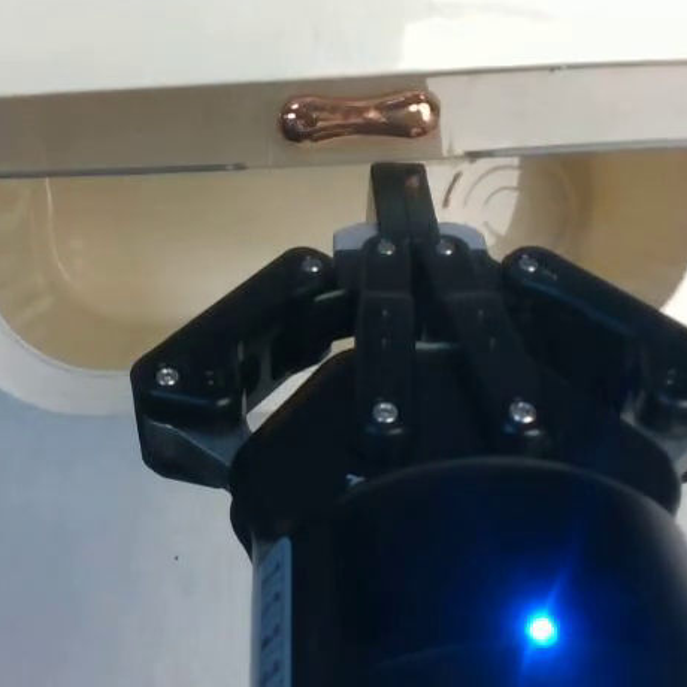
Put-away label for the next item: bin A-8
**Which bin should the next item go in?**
bin A-8

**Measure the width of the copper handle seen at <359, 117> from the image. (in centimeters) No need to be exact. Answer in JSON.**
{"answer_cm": 1}

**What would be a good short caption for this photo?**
Black robot gripper near a shiny copper handle

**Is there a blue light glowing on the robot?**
Yes, a bright blue light is glowing on it.

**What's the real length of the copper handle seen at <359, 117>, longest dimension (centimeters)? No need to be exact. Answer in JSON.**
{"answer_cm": 5}

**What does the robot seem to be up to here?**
reaching for a drawer or cabinet handle

